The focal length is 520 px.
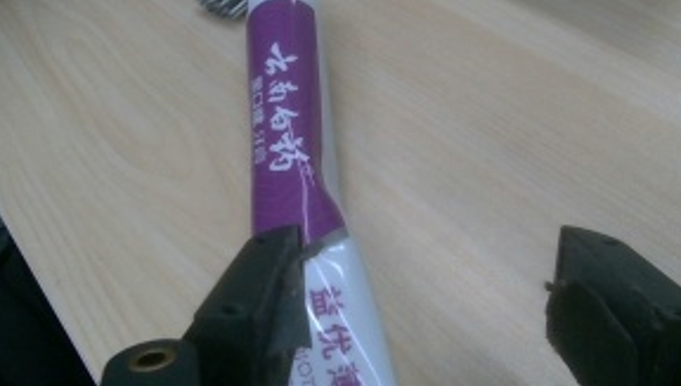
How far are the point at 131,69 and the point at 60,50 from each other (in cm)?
4.9

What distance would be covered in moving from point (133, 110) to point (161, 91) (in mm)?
15

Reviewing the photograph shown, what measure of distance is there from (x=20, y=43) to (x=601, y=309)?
0.304m

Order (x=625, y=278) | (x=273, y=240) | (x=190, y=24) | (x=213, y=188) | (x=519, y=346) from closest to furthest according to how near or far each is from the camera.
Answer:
(x=625, y=278)
(x=273, y=240)
(x=519, y=346)
(x=213, y=188)
(x=190, y=24)

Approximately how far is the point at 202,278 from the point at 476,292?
0.091 m

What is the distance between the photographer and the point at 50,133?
0.775 feet

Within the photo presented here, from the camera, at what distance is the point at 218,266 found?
177mm

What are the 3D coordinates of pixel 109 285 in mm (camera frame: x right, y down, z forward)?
(-79, 32, 182)

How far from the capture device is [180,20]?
26.4cm

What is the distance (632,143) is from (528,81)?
0.045 m

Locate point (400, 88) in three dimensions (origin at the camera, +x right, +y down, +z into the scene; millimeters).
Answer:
(24, -41, 205)

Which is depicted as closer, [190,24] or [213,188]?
[213,188]

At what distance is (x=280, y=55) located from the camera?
0.592 feet

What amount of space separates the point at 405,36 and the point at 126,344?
159 mm

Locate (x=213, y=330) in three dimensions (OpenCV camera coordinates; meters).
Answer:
(-0.017, 0.019, 0.072)

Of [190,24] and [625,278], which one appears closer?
[625,278]

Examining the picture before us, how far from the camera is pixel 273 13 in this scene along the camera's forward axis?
19.5cm

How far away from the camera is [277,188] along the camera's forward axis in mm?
155

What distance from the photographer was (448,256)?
6.27 inches

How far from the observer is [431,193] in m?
0.174

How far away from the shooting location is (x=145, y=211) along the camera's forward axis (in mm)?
198

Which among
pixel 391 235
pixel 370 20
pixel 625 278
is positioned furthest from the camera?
pixel 370 20

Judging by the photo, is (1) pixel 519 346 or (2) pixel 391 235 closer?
(1) pixel 519 346
